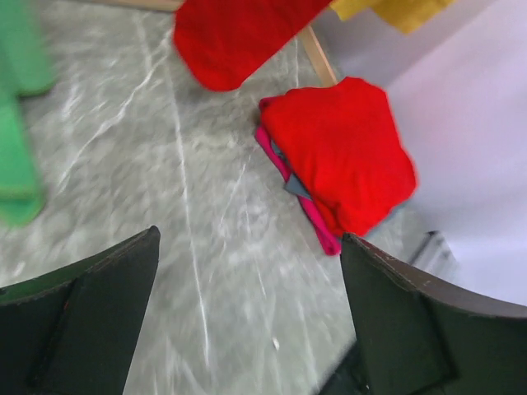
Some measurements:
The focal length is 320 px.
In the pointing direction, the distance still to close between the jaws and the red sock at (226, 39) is 18.7 cm.
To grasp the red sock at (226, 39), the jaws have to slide left.
